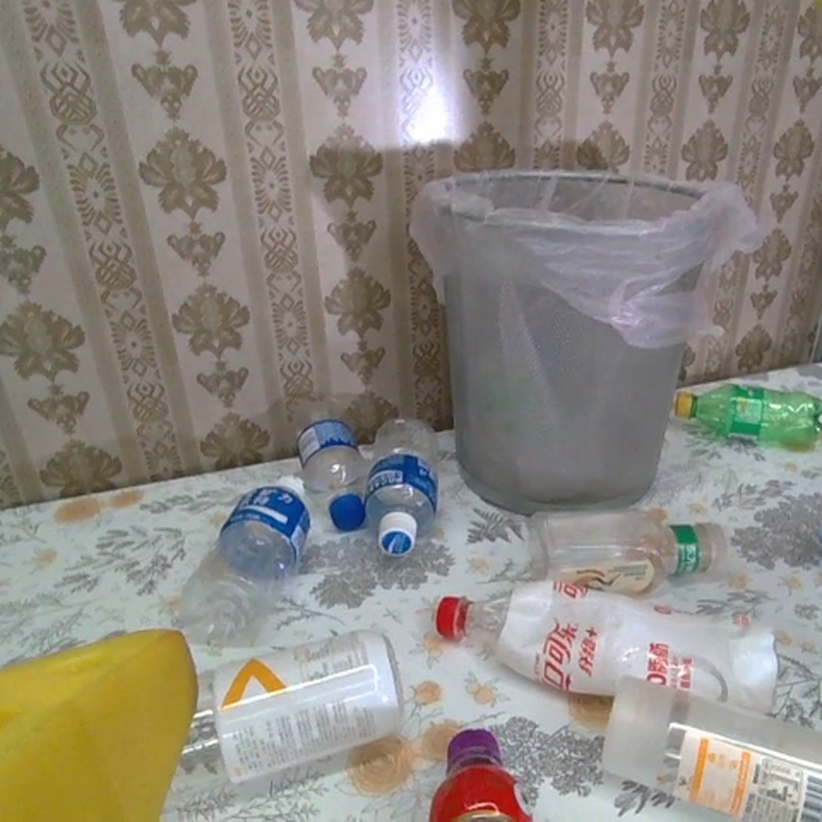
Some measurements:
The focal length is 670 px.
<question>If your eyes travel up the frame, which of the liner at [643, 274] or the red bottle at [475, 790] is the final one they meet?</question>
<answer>The liner</answer>
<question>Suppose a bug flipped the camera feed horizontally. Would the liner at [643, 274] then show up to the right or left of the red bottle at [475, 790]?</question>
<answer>Left</answer>
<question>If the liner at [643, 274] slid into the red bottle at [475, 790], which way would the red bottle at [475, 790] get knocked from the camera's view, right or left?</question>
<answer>Left</answer>
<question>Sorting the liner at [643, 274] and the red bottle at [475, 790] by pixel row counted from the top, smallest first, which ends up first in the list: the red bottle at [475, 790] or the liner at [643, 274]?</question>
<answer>The liner</answer>
